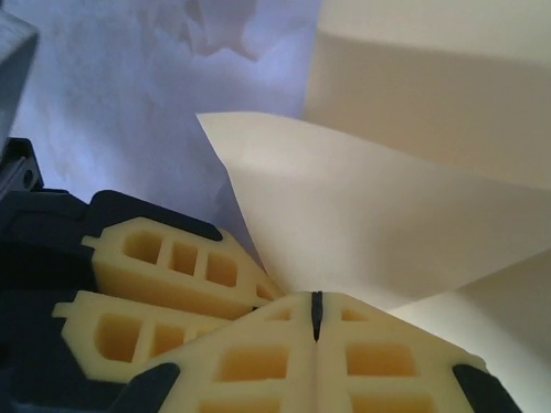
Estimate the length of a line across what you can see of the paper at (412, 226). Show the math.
Real size: about 3.8 cm
Edges: (396, 306), (427, 161)
Apparent size = sqrt((427 - 396)^2 + (306 - 161)^2) = 148 px
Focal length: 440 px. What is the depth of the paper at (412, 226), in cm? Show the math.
Distance = focal length * real size / apparent size = 440 * 3.8 / 148 = 11.3 cm
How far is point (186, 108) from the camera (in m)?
0.17
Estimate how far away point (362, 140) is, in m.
0.12
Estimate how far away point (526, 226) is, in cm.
9.1
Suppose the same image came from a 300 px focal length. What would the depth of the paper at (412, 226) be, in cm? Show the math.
Distance = focal length * real size / apparent size = 300 * 3.8 / 148 = 7.7 cm
